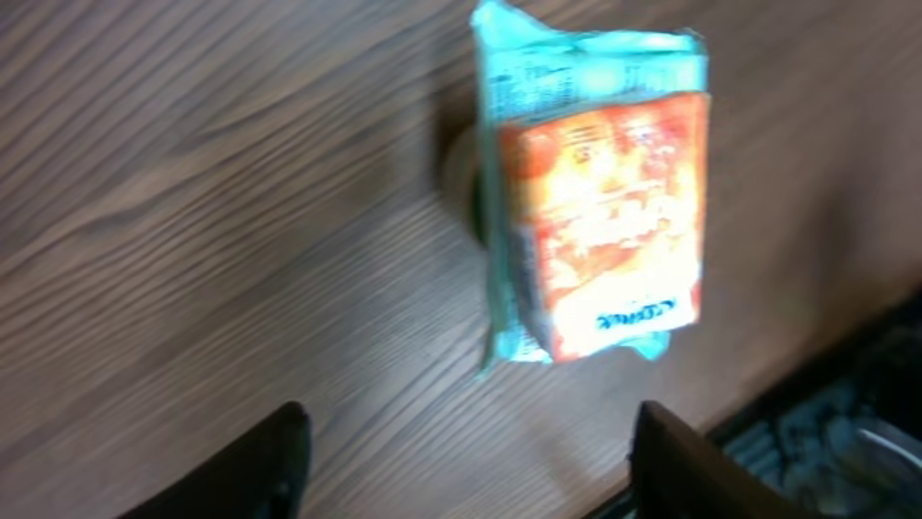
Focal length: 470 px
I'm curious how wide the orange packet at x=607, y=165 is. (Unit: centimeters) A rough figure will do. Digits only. 6
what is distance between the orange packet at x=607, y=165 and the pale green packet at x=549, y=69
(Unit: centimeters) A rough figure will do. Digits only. 4
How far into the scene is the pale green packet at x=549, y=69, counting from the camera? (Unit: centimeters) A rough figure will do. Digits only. 14
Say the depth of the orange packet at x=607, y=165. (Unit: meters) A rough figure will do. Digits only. 0.13
